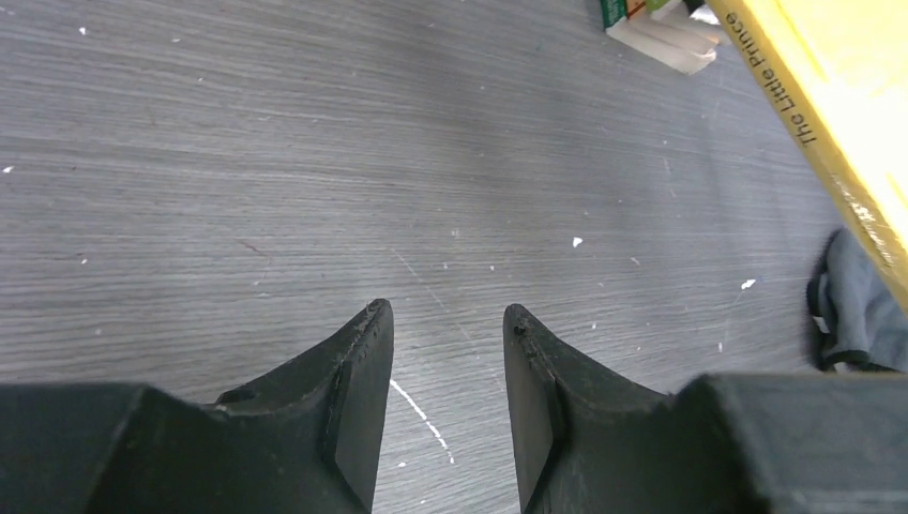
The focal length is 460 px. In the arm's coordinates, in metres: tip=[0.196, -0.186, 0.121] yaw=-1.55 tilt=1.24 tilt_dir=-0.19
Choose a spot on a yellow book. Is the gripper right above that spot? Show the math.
Yellow book: pixel (821, 47)
Going straight down, the gripper lands at: (338, 348)
Error right in the image ~ 0.085 m
Error up in the image ~ 0.079 m
Image right, in the arm's axes = (cos(yaw), sin(yaw)) = (cos(-1.55), sin(-1.55)) = (0.021, -1.000)
Image up, in the arm's axes = (-sin(yaw), cos(yaw)) = (1.000, 0.021)
Move = error right * image right + error up * image up = 0.085 * (0.021, -1.000) + 0.079 * (1.000, 0.021) = (0.081, -0.083) m
New position = tip + move = (0.196, -0.186) + (0.081, -0.083) = (0.277, -0.269) m
Distance to move = sqrt(0.081**2 + (-0.083)**2) = 0.116 m
Lined up (within 0.02 m)? 0.116 >= 0.02, so no
